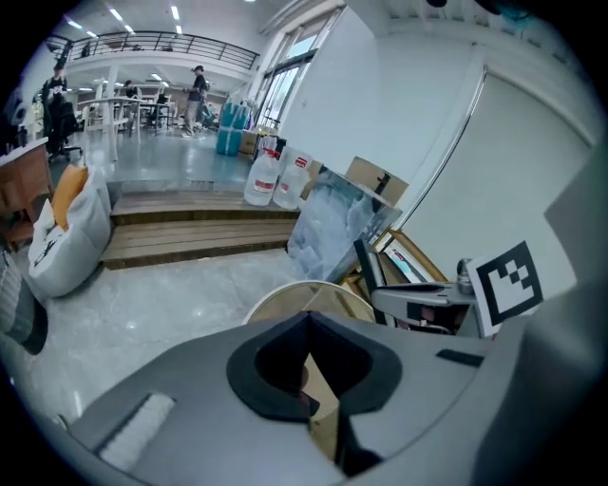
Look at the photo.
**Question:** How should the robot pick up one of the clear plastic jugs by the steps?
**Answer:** Grip it gently and keep it upright.

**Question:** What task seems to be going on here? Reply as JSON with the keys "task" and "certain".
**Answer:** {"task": "unclear; the gripper is not plainly handling any object", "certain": false}

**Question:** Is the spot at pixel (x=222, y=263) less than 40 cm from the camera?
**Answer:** Nope.

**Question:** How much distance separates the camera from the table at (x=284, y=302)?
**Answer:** 46 cm.

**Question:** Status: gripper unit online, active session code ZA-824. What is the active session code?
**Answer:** ZA-824

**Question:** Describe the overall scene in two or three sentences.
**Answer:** This is a fisheye view of a bright indoor workspace with a shiny pale floor, white walls and wooden steps leading up to a raised area. A grey gripper with black jaws fills the foreground, and a black-and-white square marker stands to the right. People and furniture can be seen in the background, below a railed upper level.

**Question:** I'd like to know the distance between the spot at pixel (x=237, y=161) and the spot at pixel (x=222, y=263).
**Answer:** 177 cm.

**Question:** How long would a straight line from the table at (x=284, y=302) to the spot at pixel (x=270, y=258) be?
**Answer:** 75 cm.

